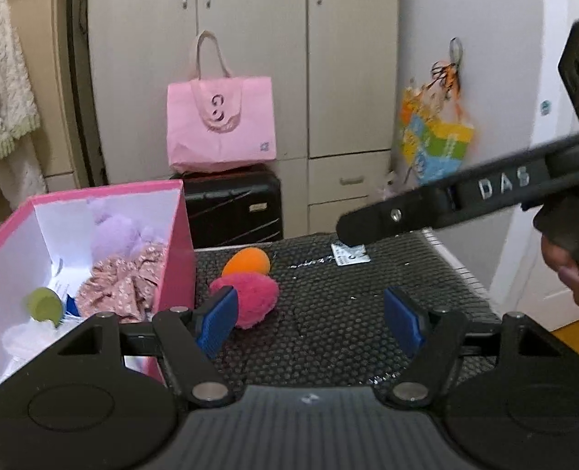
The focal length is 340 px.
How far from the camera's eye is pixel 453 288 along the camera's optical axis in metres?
0.35

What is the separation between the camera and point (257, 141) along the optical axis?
94.3cm

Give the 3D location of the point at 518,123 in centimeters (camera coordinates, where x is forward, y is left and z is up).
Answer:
(61.7, -52.0, 24.8)

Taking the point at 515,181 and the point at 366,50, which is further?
the point at 366,50

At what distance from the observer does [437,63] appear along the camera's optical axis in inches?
32.34

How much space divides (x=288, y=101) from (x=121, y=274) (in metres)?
0.91

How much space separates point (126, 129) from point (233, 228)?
47.0 centimetres

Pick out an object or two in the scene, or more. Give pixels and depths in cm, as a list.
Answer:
- lilac plush toy (116, 233): 33.0 cm
- black mat (336, 319): 32.3 cm

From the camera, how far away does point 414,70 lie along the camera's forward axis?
102.4 cm

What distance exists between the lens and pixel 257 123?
36.83 inches

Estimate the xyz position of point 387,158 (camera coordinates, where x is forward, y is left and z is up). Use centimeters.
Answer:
(127.0, -38.1, 29.6)

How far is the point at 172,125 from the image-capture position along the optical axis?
0.89m

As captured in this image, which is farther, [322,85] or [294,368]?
[322,85]

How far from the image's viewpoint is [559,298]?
87.5 centimetres

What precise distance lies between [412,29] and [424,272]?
39.69 inches

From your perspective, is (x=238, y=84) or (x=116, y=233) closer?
(x=116, y=233)

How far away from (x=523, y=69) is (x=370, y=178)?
30.64 inches

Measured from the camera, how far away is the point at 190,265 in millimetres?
354
